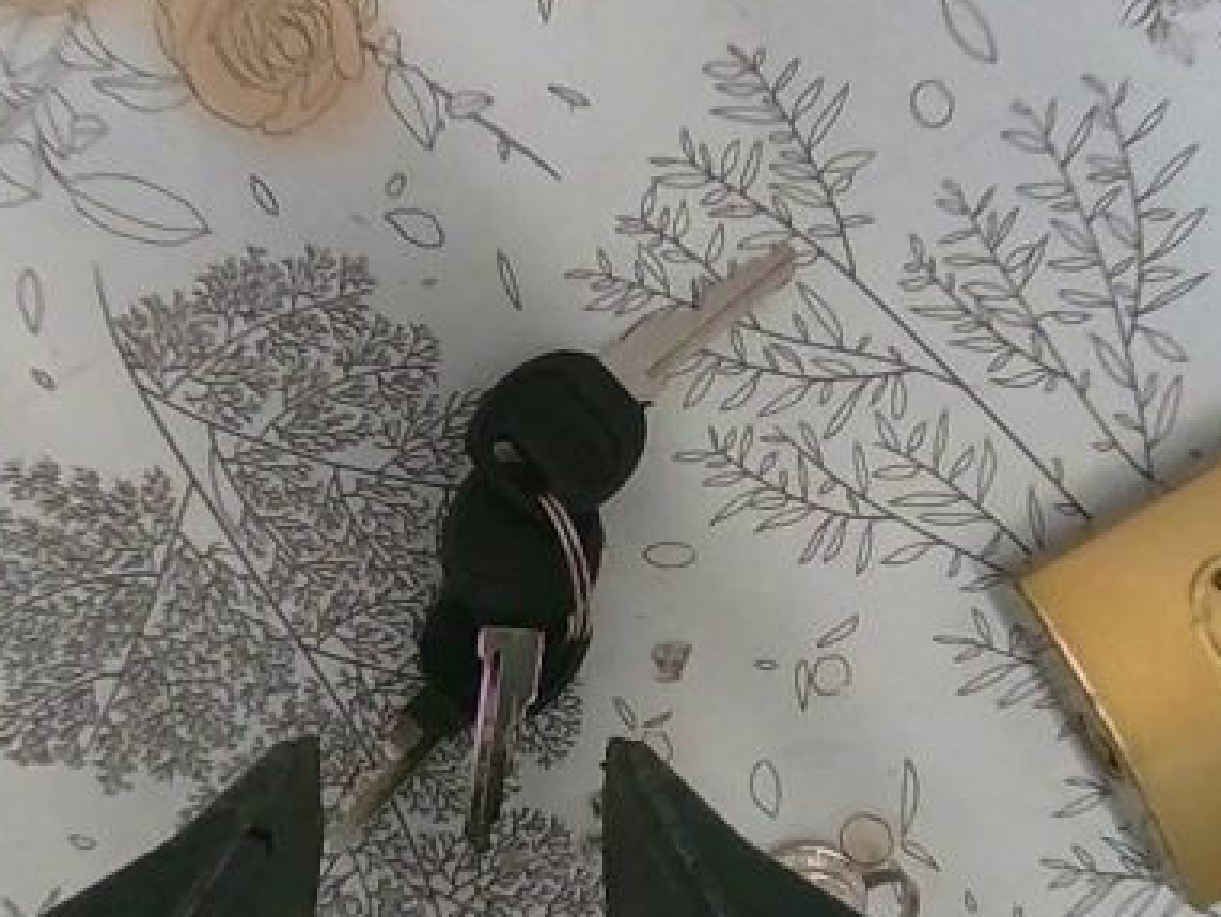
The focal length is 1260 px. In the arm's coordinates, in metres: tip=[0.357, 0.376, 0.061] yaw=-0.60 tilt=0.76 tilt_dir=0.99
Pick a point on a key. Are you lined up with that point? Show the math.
Key: pixel (511, 655)
Going straight down, the gripper lands at: (468, 716)
Offset right in the picture: about 0.005 m
Offset up in the picture: about 0.010 m
Picture right, in the arm's axes = (cos(yaw), sin(yaw)) = (cos(-0.60), sin(-0.60)) = (0.825, -0.565)
Picture up, in the arm's axes = (-sin(yaw), cos(yaw)) = (0.565, 0.825)
Move = offset right * picture right + offset up * picture up = 0.005 * (0.825, -0.565) + 0.010 * (0.565, 0.825) = (0.010, 0.005) m
New position = tip + move = (0.357, 0.376) + (0.010, 0.005) = (0.367, 0.381) m
Length of the move = sqrt(0.010^2 + 0.005^2) = 0.011 m
Lined up (within 0.02 m)? 0.011 < 0.02, so yes
